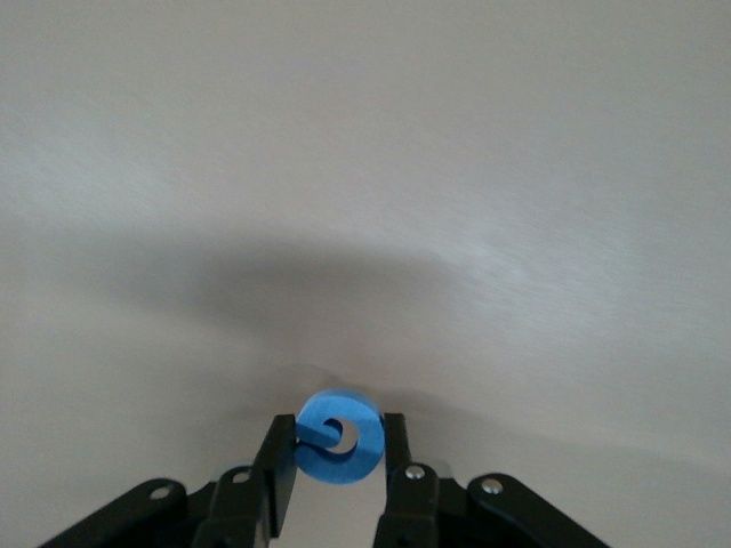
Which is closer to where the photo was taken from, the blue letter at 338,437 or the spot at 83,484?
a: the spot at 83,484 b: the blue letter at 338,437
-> b: the blue letter at 338,437
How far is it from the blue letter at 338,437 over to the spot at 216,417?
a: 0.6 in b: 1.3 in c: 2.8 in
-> c: 2.8 in
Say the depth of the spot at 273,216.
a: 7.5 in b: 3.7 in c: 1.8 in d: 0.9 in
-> a: 7.5 in
